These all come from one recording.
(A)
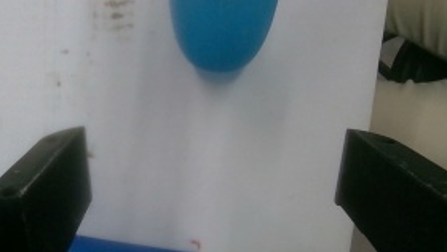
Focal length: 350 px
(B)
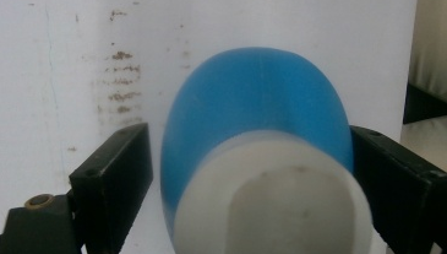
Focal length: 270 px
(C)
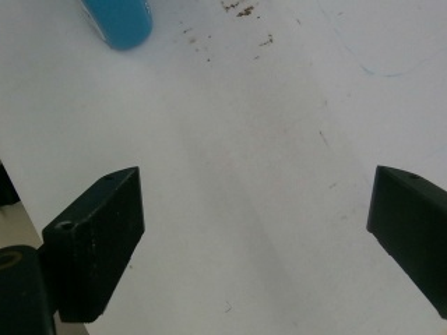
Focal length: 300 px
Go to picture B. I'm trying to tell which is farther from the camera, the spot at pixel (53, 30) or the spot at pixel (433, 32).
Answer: the spot at pixel (433, 32)
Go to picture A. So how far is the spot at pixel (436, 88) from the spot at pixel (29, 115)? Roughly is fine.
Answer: 0.51 m
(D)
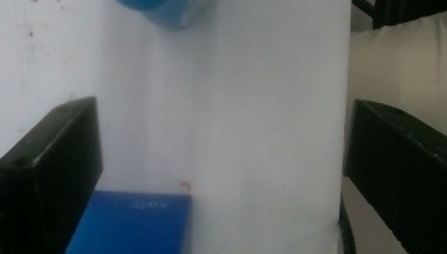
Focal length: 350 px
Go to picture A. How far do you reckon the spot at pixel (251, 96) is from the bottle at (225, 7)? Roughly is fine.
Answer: 0.18 m
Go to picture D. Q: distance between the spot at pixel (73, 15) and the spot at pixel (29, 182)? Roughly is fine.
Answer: 0.28 m
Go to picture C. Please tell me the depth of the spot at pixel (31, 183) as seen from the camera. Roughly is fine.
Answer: 0.24 m
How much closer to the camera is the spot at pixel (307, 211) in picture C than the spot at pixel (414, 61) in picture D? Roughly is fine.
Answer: 0.20 m
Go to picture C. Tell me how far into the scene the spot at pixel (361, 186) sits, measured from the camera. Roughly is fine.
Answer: 0.25 m
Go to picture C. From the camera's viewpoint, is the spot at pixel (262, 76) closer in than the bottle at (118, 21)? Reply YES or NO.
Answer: NO
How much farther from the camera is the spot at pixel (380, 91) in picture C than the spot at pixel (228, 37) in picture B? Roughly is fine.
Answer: 0.04 m
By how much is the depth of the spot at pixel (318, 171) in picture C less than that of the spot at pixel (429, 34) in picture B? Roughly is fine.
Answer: 0.10 m
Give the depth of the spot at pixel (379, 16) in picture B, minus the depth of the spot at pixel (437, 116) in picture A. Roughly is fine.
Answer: -0.25 m
